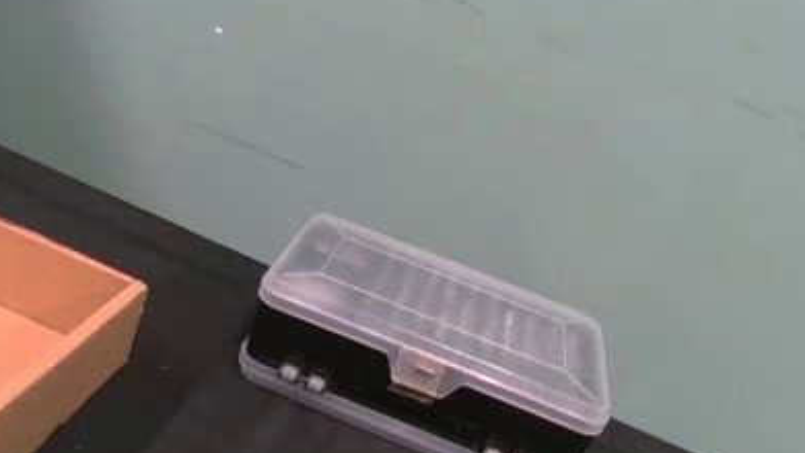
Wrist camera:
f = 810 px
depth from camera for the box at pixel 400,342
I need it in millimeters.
Maybe 337 mm.
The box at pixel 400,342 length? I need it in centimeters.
Looks like 15.3 cm.
